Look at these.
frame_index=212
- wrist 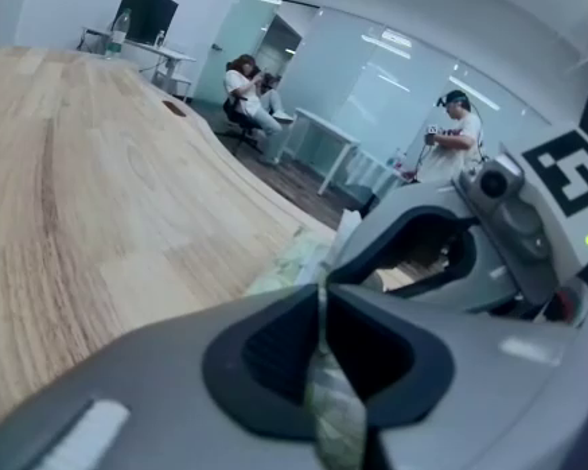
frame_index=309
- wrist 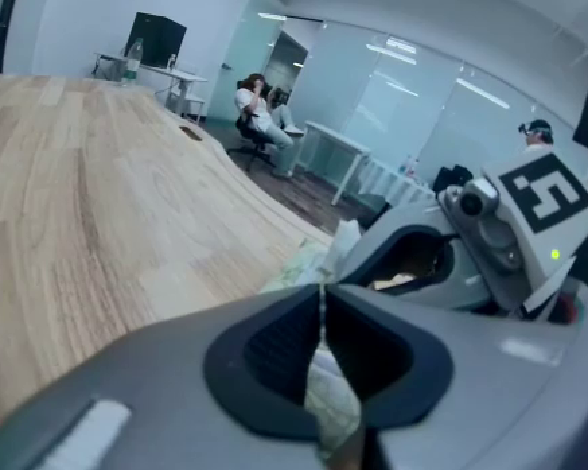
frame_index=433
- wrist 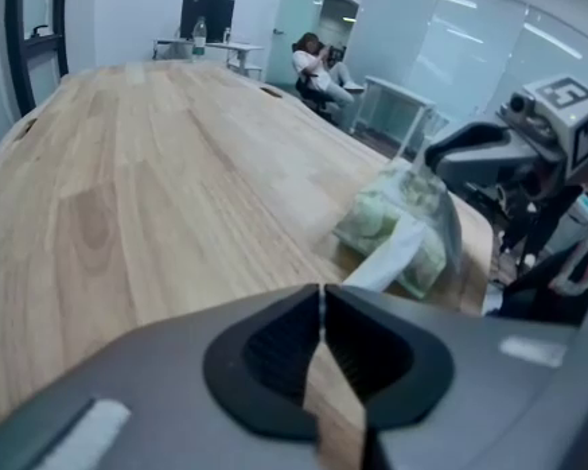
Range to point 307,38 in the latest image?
1.71m.

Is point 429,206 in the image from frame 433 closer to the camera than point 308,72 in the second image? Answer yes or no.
Yes.

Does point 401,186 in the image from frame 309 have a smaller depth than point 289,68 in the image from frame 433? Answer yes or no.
Yes.

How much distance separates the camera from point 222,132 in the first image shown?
2.34m.

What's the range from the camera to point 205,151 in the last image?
0.28m.

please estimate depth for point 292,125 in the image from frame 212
2.25m.

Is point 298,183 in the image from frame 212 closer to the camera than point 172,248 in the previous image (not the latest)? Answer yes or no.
No.

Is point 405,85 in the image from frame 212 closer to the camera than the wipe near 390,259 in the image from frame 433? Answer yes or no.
No.

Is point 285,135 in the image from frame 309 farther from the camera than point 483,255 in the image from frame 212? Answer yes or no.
Yes.

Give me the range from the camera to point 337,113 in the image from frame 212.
2.52m.

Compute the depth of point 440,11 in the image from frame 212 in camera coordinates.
1.23m.

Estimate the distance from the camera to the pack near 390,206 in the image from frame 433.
0.17m.

